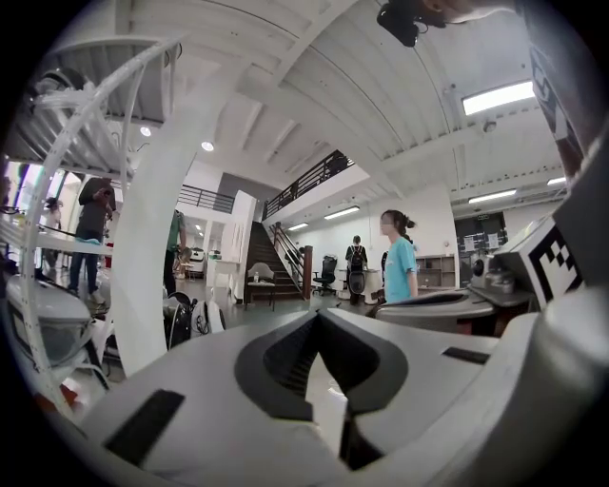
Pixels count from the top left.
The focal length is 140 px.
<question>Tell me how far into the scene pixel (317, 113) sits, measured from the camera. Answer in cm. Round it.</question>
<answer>124 cm</answer>
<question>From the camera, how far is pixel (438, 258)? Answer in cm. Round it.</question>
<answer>207 cm</answer>
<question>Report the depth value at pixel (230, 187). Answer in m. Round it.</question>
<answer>5.45 m</answer>
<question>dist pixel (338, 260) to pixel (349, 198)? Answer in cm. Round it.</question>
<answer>167 cm</answer>
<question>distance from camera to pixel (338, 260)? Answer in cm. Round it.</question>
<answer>389 cm</answer>
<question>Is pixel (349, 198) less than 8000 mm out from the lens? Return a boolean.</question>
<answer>True</answer>
